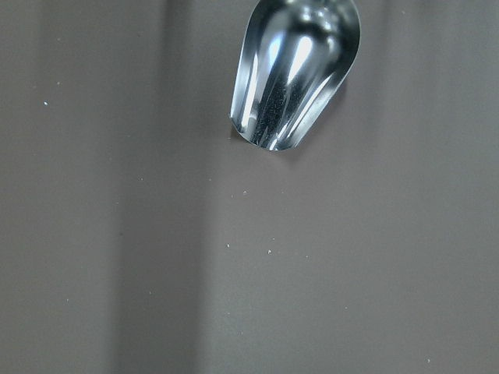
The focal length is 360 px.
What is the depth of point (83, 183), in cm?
35.2
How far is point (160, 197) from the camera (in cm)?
35.1
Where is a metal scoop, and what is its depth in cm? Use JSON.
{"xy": [300, 44], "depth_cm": 31.8}
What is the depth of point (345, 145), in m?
0.34
